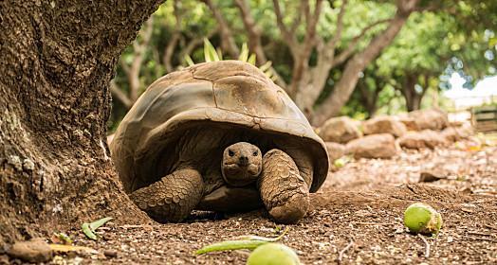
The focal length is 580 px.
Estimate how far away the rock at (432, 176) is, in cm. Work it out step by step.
Endpoints: (419, 176), (446, 178)
Real size ≈ 25.7 cm
Size in the image = √((446 - 419)² + (178 - 176)²) = 27 px
Depth = focal length · real size / size in the image = 580 · 25.7 / 27 = 552.1 cm
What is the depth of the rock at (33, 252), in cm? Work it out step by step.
Endpoints: (6, 250), (53, 253)
Real size ≈ 13.2 cm
Size in the image = √((53 - 6)² + (253 - 250)²) = 47 px
Depth = focal length · real size / size in the image = 580 · 13.2 / 47 = 162.9 cm
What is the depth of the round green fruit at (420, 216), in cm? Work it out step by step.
Endpoints: (403, 218), (442, 218)
Real size ≈ 15.7 cm
Size in the image = 442 - 403 = 39 px
Depth = focal length · real size / size in the image = 580 · 15.7 / 39 = 233.5 cm
